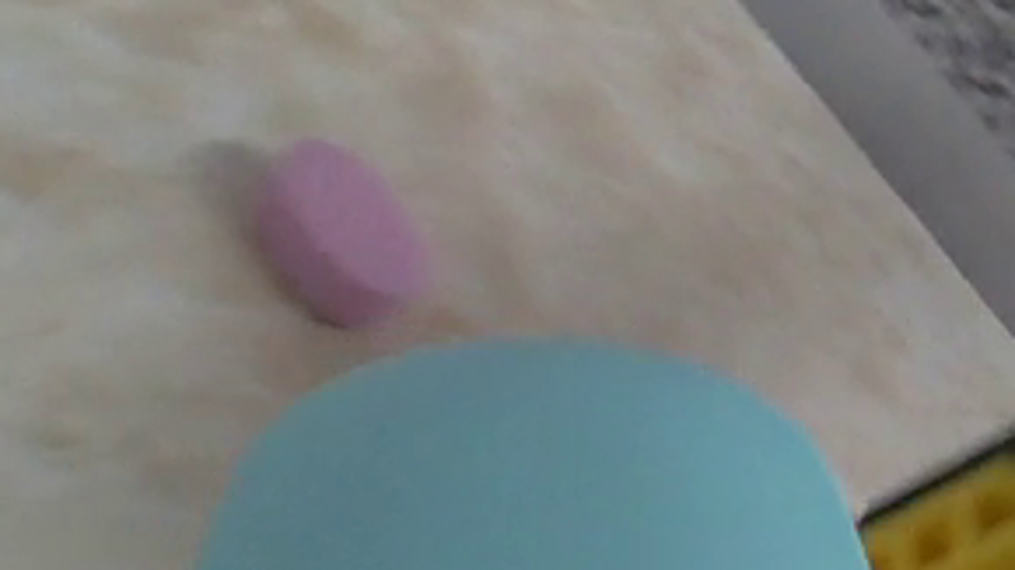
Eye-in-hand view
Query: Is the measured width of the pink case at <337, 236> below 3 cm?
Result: nope
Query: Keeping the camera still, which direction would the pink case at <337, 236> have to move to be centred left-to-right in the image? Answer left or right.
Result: right
